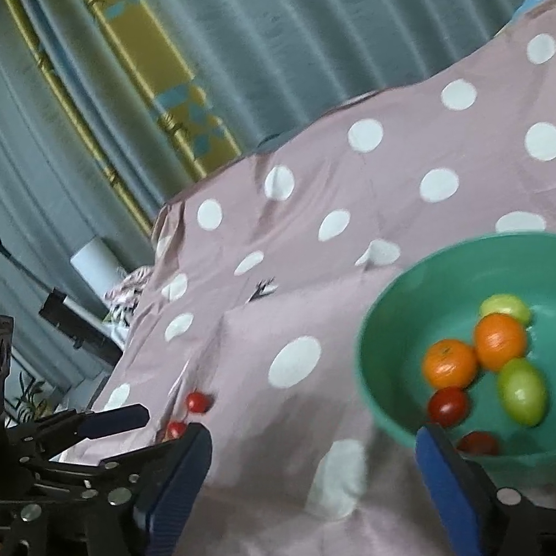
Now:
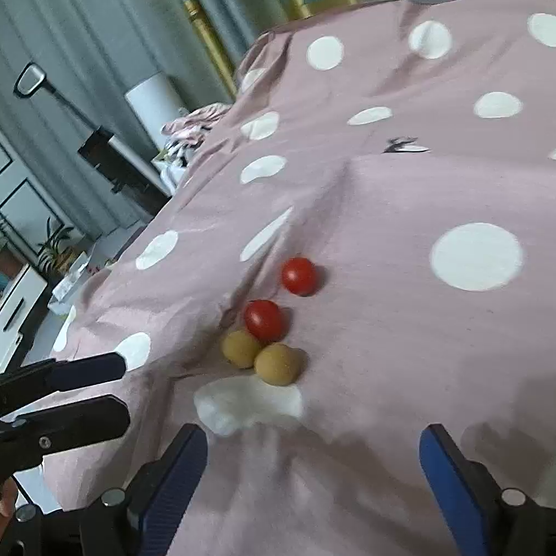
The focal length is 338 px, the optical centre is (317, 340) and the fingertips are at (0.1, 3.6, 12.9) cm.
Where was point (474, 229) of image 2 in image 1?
[294, 344]
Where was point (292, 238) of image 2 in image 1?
[190, 380]
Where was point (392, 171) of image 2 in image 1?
[248, 317]
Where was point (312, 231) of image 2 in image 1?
[202, 372]
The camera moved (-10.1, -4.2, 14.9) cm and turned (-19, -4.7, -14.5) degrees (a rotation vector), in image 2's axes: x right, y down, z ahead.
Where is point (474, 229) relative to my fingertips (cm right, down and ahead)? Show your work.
Same point in image 1: (294, 344)
Lens distortion: too large to triangulate
Depth ~ 23.4 cm
Right of the camera ~ 12.3 cm
Down from the camera ~ -8.7 cm
Offset = (right, down, depth) - fingertips = (12.3, -8.7, 23.4) - (0.1, 3.6, 12.9) = (12.2, -12.3, 10.5) cm
Between the fingers? no
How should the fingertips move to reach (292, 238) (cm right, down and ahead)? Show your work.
Same point in image 1: (190, 380)
Lens distortion: too large to triangulate
Depth ~ 26.8 cm
Right of the camera ~ -2.0 cm
Down from the camera ~ -8.4 cm
Offset = (right, down, depth) - fingertips = (-2.0, -8.4, 26.8) - (0.1, 3.6, 12.9) = (-2.1, -12.0, 13.9) cm
Between the fingers? no
